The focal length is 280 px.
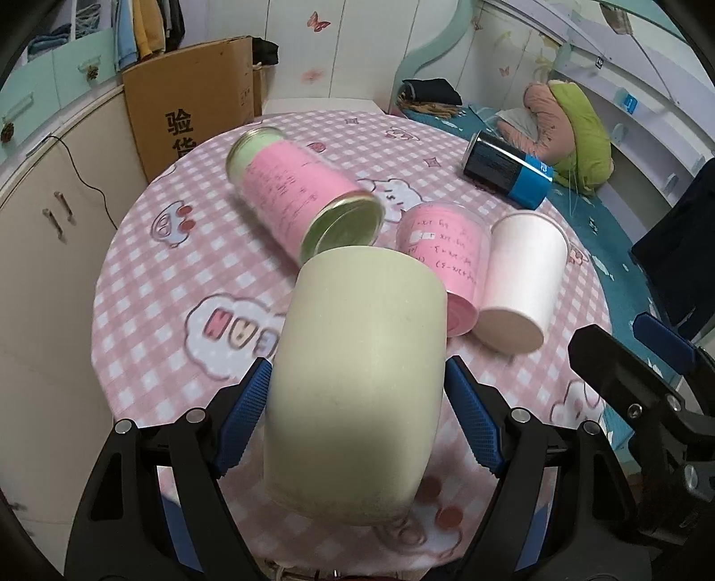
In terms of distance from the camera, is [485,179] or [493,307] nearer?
[493,307]

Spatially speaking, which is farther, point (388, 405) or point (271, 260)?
point (271, 260)

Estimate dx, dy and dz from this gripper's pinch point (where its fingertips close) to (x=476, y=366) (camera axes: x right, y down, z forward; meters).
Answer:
(0.081, 0.019, 0.039)

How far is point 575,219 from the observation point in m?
0.892

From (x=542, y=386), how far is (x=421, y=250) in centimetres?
14.2

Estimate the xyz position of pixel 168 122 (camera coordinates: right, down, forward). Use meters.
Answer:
(-0.676, -0.590, 0.669)

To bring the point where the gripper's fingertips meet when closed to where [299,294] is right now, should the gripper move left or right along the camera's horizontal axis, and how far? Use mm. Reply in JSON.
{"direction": "left", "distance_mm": 24}

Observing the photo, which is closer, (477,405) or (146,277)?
(477,405)

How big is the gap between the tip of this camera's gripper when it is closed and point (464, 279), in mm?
73

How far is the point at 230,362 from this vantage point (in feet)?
0.495

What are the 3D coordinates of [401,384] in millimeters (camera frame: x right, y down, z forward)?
(14, 32, 86)

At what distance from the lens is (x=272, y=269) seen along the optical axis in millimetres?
195

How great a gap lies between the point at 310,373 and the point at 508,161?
317 mm

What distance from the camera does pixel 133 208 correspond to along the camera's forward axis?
8.63 inches

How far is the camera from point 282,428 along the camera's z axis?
8.4 centimetres

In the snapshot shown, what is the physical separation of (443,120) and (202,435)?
1579 millimetres

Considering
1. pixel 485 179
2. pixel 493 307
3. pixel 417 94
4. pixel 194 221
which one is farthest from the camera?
pixel 417 94

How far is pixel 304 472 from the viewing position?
7.4 centimetres

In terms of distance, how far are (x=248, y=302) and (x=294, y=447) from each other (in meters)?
0.120

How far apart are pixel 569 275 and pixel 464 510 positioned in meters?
0.261

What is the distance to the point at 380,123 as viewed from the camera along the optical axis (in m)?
0.387

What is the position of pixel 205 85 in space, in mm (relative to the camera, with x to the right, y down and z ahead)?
(-501, -664, 609)

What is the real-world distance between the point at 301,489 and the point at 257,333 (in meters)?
0.111

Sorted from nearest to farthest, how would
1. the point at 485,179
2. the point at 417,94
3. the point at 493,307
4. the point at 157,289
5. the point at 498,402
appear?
1. the point at 498,402
2. the point at 493,307
3. the point at 157,289
4. the point at 485,179
5. the point at 417,94

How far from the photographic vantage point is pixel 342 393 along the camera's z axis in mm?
82

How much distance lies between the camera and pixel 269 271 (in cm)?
19.4

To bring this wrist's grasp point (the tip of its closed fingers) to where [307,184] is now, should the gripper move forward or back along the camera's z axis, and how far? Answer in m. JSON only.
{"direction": "forward", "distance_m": 0.024}
